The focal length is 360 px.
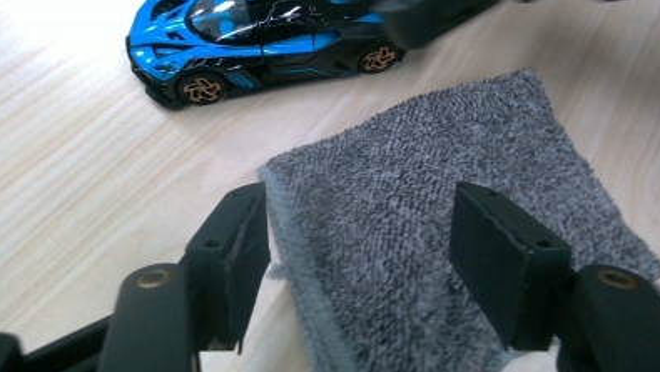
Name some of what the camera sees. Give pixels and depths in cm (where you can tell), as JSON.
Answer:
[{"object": "cloth", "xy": [438, 194]}, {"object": "car", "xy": [256, 30], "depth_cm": 16.7}]

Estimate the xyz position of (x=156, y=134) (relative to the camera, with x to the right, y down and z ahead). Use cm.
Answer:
(-8.3, -2.5, 17.1)

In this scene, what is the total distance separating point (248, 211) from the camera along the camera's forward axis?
7.8 centimetres

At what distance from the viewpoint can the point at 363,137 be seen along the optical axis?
134 mm

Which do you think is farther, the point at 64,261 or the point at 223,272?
the point at 64,261

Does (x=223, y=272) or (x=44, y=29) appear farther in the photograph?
(x=44, y=29)

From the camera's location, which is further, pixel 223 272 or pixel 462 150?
pixel 462 150

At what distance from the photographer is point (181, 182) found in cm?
16.3

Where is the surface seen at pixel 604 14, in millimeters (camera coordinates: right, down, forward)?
(177, -111, 235)

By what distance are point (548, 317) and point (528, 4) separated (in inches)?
9.26

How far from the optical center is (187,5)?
0.575 ft

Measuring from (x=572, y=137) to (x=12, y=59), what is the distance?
29.3 centimetres

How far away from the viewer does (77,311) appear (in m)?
0.138

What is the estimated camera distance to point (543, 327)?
0.065m

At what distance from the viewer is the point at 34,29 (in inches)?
7.44

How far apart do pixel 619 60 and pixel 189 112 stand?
25.0 centimetres

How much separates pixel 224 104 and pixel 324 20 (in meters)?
0.063

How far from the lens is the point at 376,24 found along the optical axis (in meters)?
0.174
